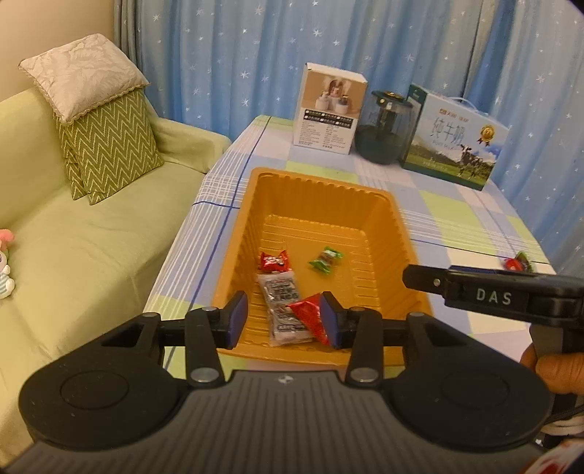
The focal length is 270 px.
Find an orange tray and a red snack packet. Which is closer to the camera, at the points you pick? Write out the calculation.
Orange tray: at (296, 213), depth ~ 40.5 cm
Red snack packet: at (270, 264), depth ~ 31.6 cm
Depths: 31.6 < 40.5
Answer: red snack packet
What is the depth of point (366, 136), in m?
0.579
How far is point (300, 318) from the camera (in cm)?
25.7
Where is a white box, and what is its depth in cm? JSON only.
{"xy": [331, 94], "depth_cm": 52.0}
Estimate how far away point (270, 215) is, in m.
0.406
